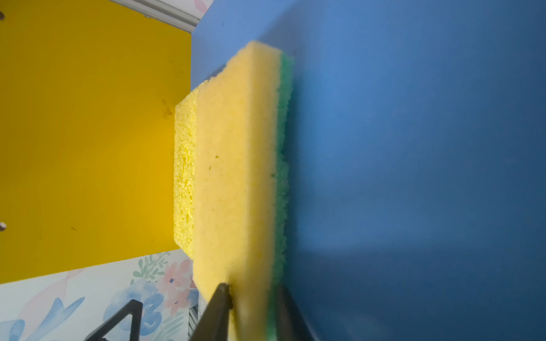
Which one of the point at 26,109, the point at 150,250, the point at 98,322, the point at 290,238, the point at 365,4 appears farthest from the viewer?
the point at 98,322

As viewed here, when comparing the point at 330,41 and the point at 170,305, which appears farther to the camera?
the point at 170,305

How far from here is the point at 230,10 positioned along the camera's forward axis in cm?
14.3

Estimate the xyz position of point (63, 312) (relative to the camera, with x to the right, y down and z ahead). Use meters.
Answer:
(-0.440, 0.280, 0.386)

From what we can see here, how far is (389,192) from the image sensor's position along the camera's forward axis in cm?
6.9

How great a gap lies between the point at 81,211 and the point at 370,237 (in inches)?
7.68

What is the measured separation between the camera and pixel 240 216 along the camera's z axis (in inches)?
3.52

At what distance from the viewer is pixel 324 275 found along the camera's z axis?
0.09 meters

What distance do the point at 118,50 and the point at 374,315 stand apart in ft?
0.75

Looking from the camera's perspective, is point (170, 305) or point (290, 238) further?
point (170, 305)

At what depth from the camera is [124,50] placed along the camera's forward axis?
0.17 meters

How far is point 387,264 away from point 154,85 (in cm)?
20.7

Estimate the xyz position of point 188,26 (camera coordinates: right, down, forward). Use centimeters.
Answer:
(-21.2, -33.5, 50.7)

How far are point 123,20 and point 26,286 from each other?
512mm

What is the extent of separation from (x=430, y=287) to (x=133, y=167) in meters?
0.20

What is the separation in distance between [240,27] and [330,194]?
114 mm

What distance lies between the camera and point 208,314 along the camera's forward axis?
7.0 centimetres

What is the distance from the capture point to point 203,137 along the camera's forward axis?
125 mm

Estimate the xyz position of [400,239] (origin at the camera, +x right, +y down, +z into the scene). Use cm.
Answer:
(3.8, 1.9, 6.6)

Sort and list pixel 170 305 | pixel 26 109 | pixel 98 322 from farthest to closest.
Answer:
pixel 170 305
pixel 98 322
pixel 26 109

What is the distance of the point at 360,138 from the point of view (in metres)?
0.08

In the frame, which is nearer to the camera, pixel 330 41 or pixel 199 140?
pixel 330 41

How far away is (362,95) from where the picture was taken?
2.97 inches
